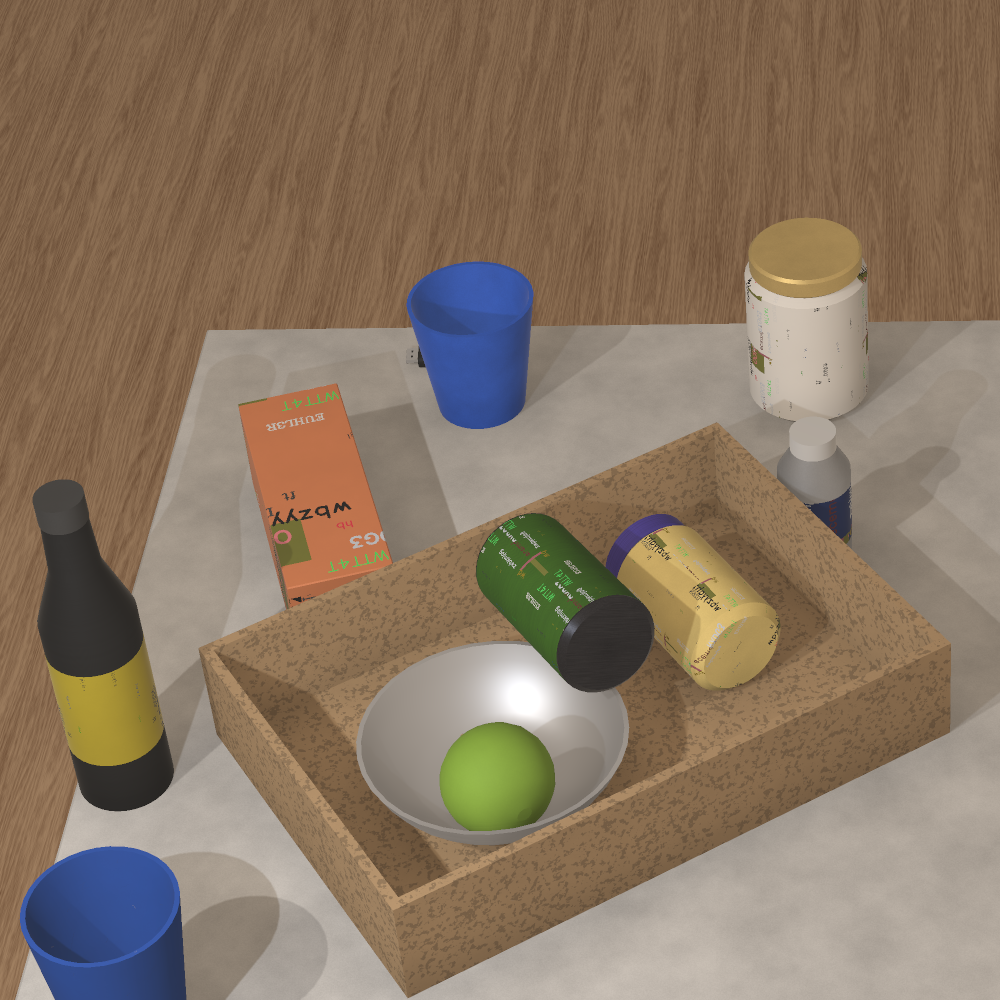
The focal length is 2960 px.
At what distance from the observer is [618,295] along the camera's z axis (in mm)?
3269

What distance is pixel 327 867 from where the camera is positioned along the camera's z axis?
1.751 metres

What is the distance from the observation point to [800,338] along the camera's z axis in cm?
201.0

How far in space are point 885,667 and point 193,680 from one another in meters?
0.456

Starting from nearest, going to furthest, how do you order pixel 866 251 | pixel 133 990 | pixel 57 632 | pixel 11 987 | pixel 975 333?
pixel 133 990 < pixel 57 632 < pixel 975 333 < pixel 11 987 < pixel 866 251

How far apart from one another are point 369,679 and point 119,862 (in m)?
0.289

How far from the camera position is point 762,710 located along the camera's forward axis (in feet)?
6.063

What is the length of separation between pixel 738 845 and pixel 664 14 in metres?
2.110

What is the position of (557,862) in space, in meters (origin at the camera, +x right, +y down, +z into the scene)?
(0.033, 0.208, 1.701)

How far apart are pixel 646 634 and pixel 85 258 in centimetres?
176.3

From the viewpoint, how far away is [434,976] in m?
1.701

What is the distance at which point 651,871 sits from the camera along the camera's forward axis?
1749 mm

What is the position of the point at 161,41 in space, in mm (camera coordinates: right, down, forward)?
(-431, -584, 3773)

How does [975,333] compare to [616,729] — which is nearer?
[616,729]

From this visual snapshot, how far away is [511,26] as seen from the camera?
3.723 metres

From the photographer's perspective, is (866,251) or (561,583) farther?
(866,251)

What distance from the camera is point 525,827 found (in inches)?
67.97
